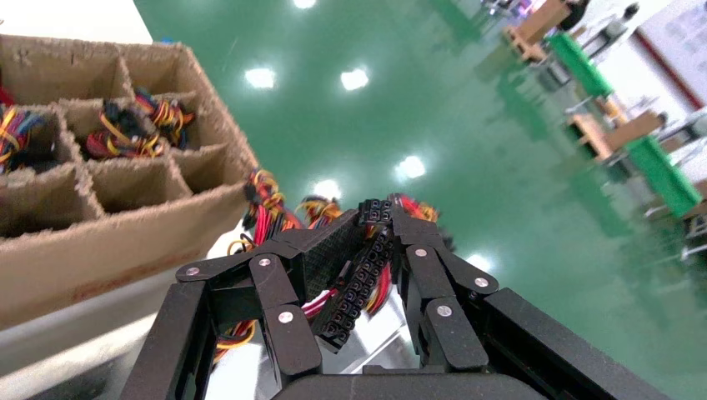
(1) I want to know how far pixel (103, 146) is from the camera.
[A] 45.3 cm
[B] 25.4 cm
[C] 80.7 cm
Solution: [A] 45.3 cm
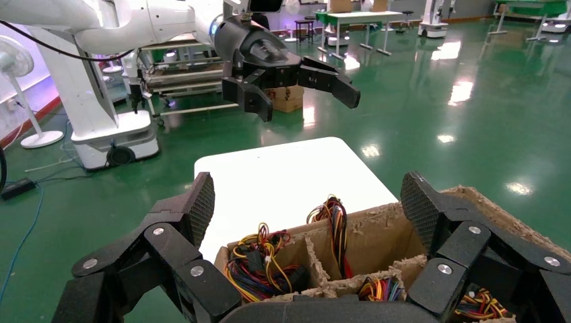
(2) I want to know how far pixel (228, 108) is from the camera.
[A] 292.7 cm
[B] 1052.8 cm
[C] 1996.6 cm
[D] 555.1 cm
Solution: [A] 292.7 cm
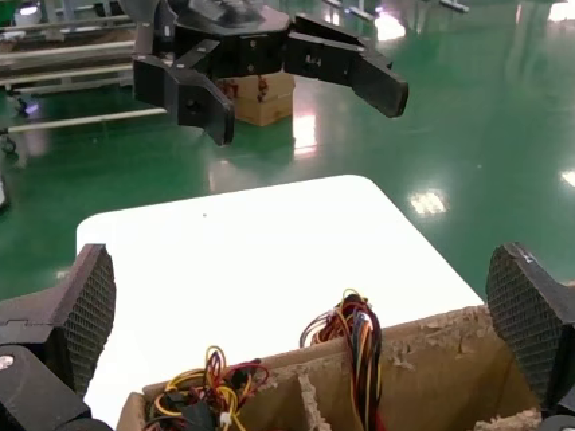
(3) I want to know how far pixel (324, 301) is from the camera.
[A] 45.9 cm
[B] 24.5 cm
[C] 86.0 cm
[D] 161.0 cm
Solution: [C] 86.0 cm
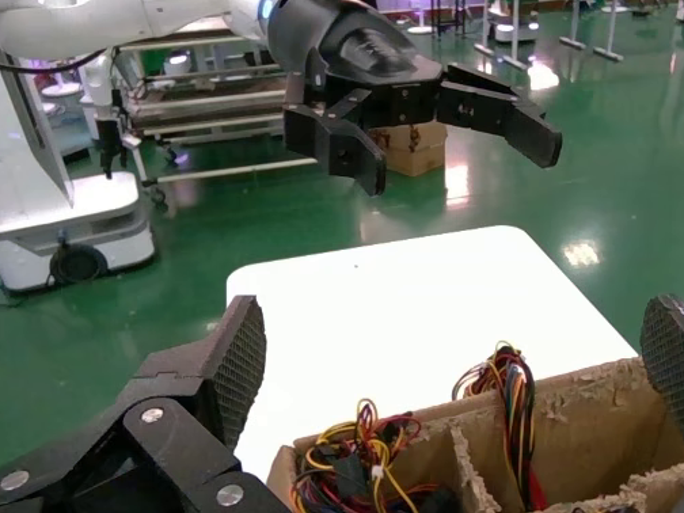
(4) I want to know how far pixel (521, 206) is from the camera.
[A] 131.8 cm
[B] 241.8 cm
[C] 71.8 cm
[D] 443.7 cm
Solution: [B] 241.8 cm
